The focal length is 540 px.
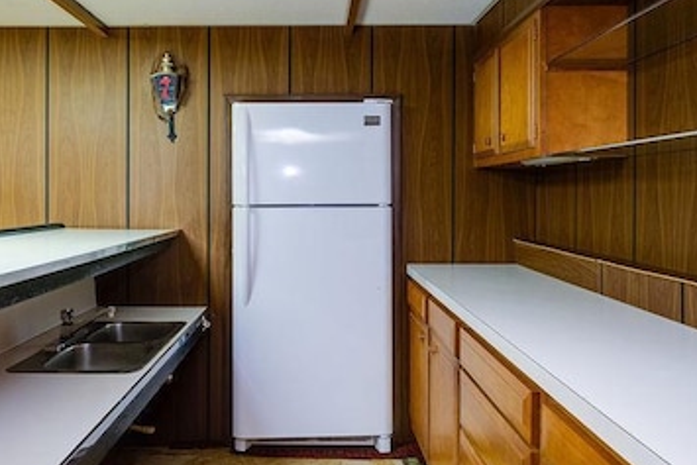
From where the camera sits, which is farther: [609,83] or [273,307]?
[273,307]

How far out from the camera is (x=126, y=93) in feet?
9.31

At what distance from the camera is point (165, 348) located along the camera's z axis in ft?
6.73

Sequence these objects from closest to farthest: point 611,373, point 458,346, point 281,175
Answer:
point 611,373 < point 458,346 < point 281,175

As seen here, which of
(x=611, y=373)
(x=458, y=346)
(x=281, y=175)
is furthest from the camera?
(x=281, y=175)

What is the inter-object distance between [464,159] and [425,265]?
63cm

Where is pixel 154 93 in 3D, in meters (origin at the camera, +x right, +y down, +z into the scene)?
(-1.07, -0.77, 2.81)

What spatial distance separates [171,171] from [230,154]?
345mm

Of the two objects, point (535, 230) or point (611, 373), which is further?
point (535, 230)

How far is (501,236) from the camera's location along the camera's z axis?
10.1ft

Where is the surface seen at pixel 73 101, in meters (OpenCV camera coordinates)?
(-1.54, -0.73, 2.82)

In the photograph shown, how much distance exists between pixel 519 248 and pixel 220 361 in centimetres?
173

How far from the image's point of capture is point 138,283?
9.46 ft

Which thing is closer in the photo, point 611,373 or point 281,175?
point 611,373

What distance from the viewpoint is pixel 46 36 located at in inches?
110

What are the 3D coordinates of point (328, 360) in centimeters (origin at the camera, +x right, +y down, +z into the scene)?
(-12, 66, 288)

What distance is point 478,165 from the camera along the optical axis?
2895mm

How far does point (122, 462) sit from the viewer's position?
2.73 m

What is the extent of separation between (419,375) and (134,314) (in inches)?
57.1

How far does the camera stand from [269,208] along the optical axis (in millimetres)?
2781

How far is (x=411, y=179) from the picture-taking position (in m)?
3.00

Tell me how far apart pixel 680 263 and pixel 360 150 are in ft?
4.90

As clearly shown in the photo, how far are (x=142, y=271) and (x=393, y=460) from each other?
1644 millimetres
